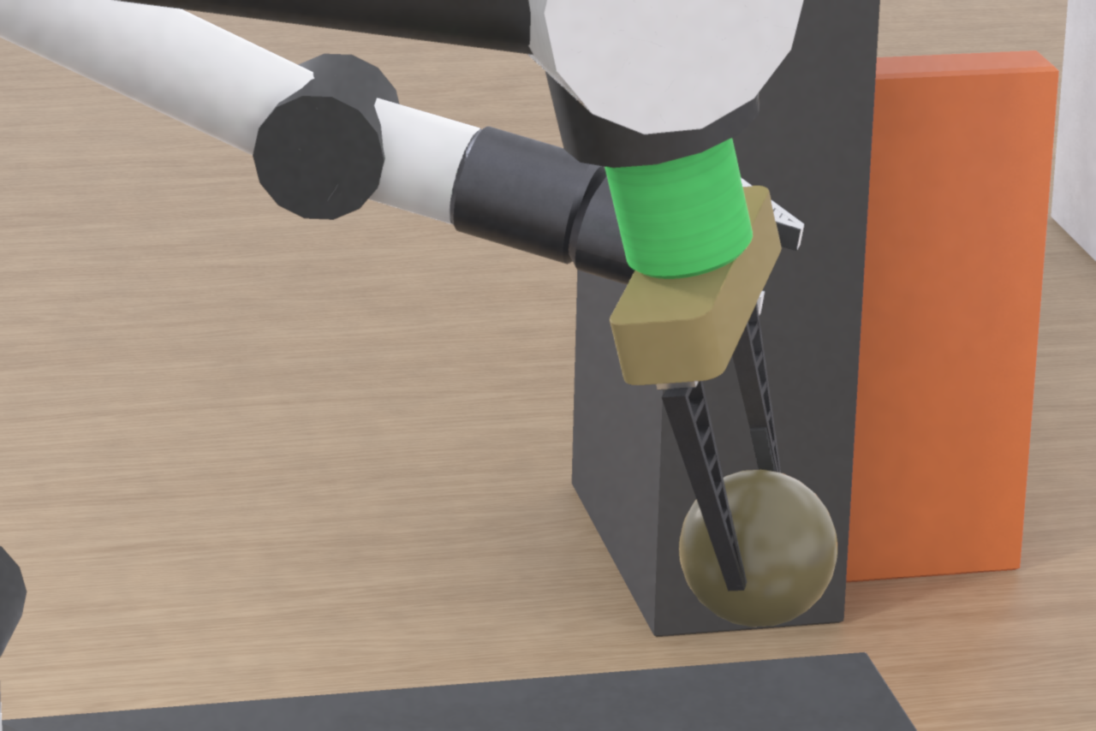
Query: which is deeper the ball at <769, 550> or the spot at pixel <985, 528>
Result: the spot at pixel <985, 528>
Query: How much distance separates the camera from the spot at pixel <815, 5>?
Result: 342 cm
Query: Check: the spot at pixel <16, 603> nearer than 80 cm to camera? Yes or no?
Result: no
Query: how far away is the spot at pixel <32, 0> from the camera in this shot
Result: 163 cm
